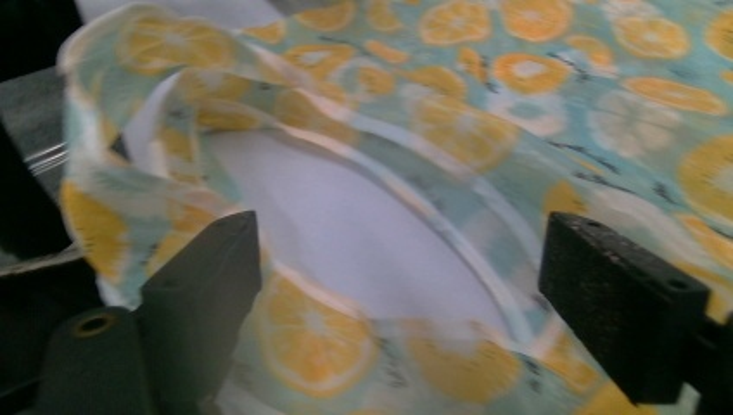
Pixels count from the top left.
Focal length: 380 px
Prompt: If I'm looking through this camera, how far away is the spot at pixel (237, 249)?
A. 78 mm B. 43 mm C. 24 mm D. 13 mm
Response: A

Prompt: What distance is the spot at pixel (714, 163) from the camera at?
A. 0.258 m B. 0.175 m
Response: B

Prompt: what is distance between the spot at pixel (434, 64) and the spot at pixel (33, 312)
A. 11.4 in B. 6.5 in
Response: A

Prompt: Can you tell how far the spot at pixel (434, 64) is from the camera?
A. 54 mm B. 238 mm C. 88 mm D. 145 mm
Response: B

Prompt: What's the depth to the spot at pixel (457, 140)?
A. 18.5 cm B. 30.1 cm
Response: A

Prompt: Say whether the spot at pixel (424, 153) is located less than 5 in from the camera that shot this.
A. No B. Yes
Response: A

